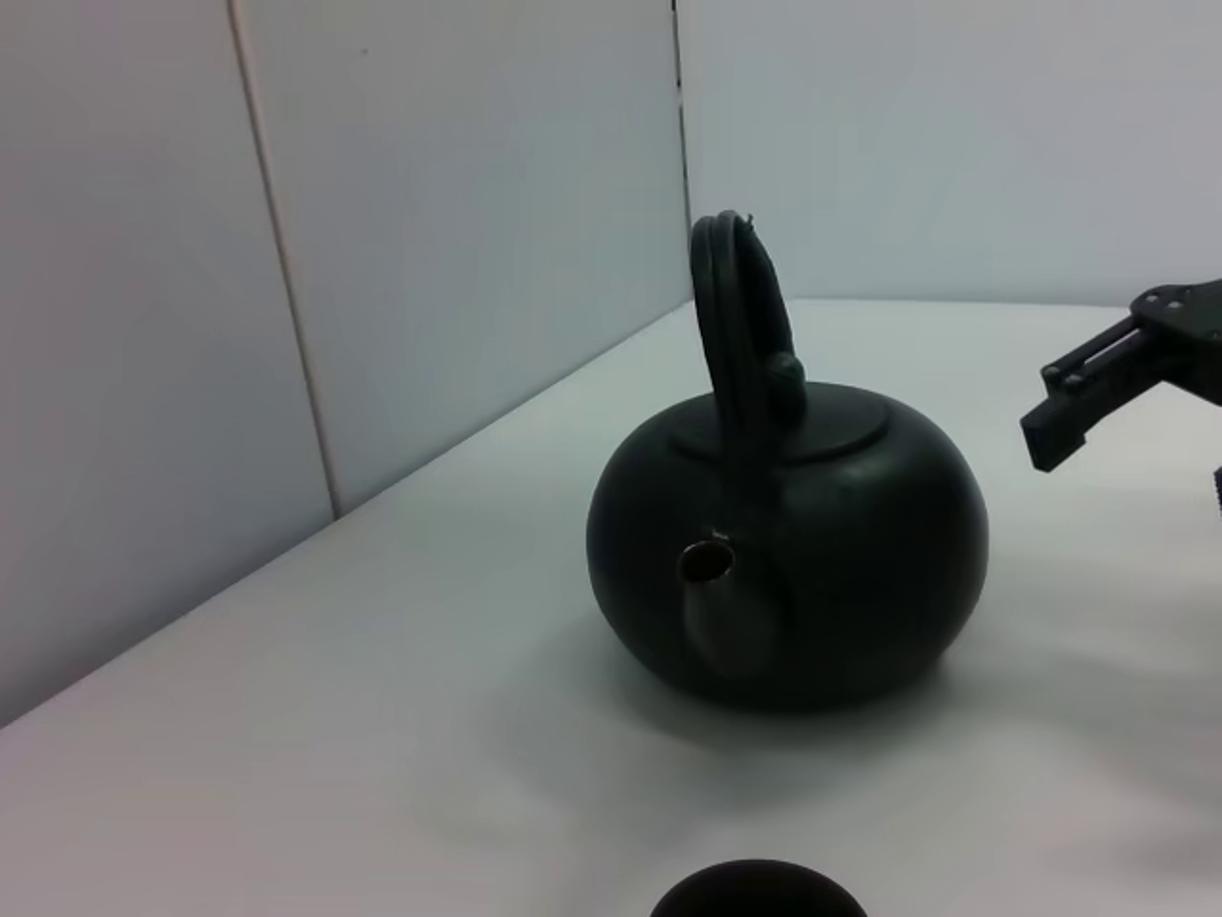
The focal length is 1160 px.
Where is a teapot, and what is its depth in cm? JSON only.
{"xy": [802, 545], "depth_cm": 33.9}
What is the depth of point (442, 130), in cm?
60.1
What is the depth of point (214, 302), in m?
0.492
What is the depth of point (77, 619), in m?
0.458
